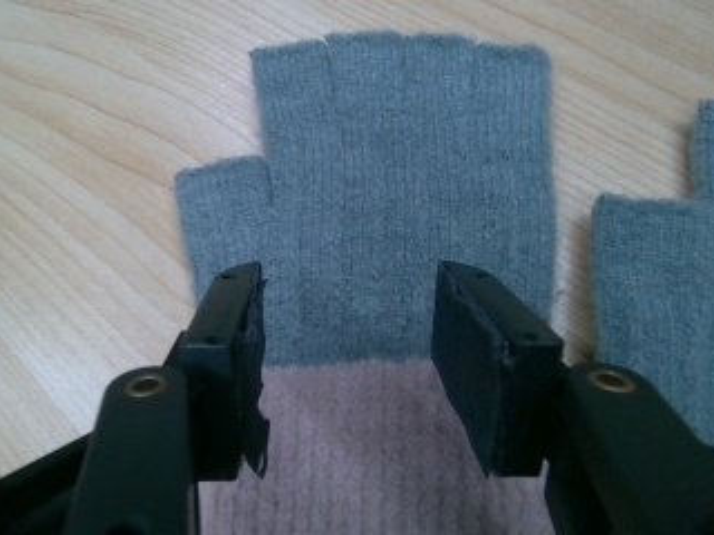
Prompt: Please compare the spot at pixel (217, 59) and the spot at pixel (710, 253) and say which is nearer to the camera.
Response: The spot at pixel (710, 253)

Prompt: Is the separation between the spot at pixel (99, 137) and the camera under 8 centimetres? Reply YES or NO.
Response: NO

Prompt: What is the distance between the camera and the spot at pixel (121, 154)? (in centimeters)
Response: 15.5 centimetres

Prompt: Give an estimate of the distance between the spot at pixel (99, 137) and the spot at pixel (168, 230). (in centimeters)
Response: 4.6 centimetres

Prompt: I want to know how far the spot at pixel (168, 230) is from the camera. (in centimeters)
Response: 14.6 centimetres

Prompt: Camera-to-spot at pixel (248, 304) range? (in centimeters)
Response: 8.3 centimetres

